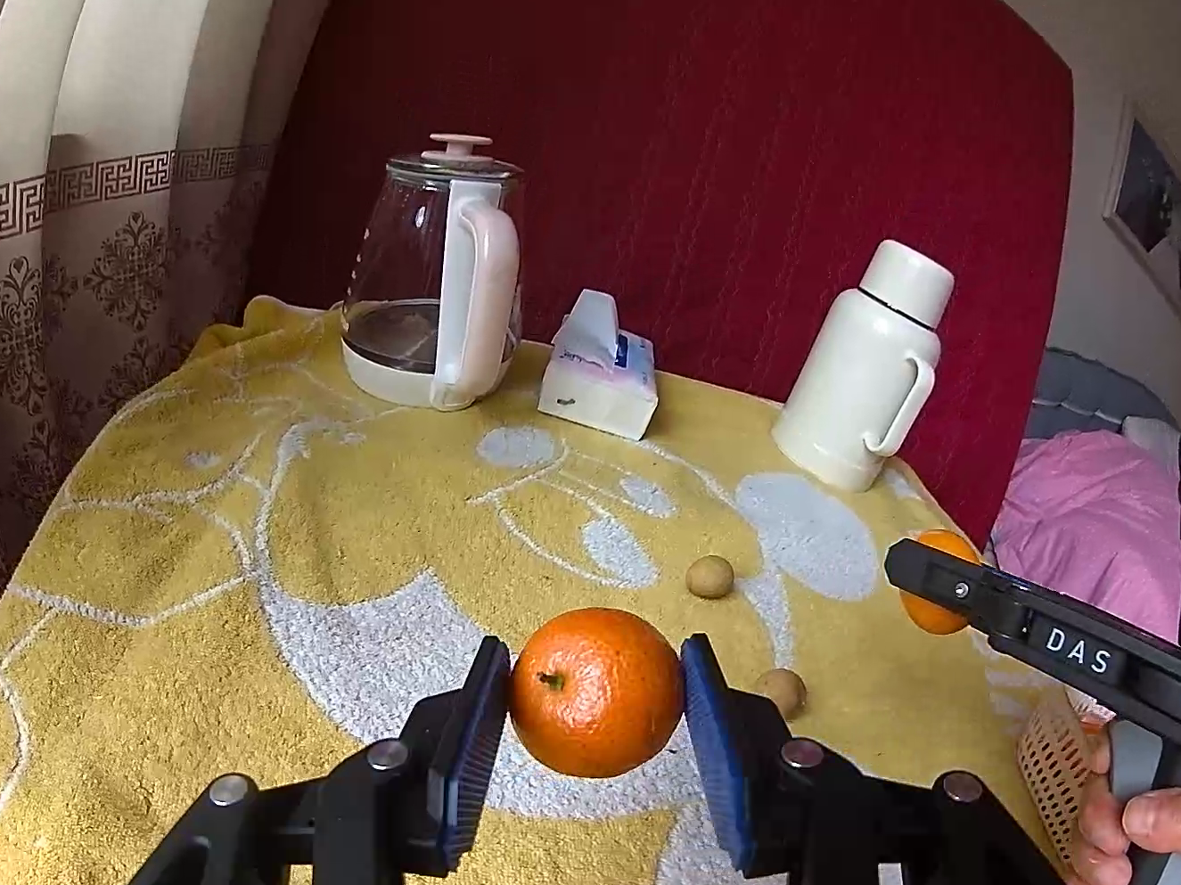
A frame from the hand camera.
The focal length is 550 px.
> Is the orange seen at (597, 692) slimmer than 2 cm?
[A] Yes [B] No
B
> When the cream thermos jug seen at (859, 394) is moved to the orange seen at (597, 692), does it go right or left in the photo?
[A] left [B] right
A
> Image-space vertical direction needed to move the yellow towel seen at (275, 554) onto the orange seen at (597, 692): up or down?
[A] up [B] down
B
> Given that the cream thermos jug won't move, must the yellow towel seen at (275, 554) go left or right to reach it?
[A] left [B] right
B
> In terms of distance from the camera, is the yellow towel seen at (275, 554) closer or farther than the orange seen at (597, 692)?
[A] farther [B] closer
A
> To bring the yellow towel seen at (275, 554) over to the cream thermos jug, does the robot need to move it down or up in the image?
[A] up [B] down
A
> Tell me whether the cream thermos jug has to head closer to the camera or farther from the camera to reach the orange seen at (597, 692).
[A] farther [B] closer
B
